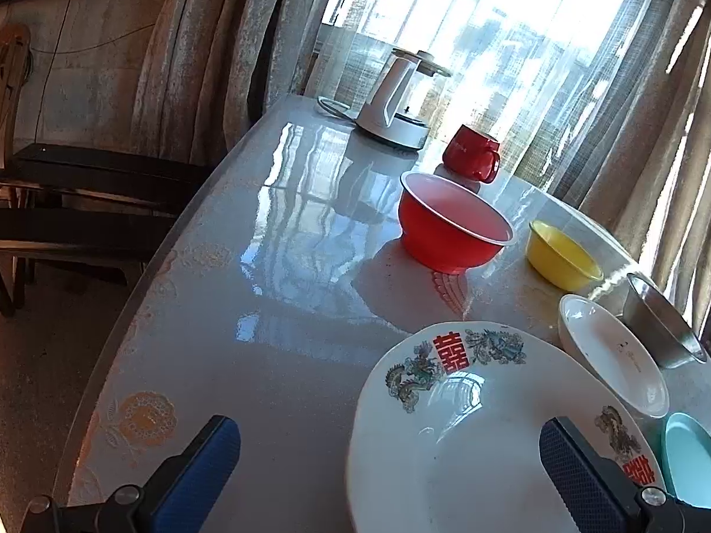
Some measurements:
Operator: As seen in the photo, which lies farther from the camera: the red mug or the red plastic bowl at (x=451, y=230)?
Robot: red mug
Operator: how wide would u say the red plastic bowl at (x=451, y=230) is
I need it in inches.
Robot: 3.4
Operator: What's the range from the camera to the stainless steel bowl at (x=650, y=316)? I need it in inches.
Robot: 14.0
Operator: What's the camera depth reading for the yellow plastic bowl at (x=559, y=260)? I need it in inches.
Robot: 14.6
